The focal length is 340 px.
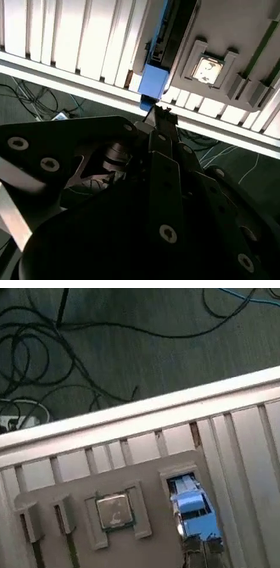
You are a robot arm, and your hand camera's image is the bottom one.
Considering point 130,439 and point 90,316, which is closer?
point 130,439

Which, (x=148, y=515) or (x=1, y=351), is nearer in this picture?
(x=148, y=515)

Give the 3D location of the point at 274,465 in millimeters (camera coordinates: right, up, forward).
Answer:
(151, -43, 364)

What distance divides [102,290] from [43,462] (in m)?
1.00

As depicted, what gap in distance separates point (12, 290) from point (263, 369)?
955 mm

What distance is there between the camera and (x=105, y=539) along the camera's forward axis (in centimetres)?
35.8

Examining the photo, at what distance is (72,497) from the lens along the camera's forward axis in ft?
1.20

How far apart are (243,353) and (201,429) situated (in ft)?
3.00

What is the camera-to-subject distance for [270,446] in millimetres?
365

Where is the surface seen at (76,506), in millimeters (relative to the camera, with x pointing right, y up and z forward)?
(-66, -83, 365)

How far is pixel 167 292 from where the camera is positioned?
1.21m

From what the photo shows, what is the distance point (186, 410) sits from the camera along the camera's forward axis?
0.37m

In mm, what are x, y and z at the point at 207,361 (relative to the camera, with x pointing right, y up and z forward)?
(244, 241, 1193)

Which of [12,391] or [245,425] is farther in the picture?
[12,391]

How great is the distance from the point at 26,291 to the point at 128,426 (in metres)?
1.08

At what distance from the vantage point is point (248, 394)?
0.37 metres

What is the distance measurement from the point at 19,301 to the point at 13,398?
13.96 inches

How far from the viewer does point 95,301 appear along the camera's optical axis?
1.23 meters

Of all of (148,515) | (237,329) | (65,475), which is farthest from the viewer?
(237,329)

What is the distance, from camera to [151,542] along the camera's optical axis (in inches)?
14.21

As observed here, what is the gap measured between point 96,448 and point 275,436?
0.655ft

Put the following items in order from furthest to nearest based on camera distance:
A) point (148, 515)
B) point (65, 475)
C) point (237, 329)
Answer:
point (237, 329), point (65, 475), point (148, 515)

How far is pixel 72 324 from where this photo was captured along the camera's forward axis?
4.042 ft
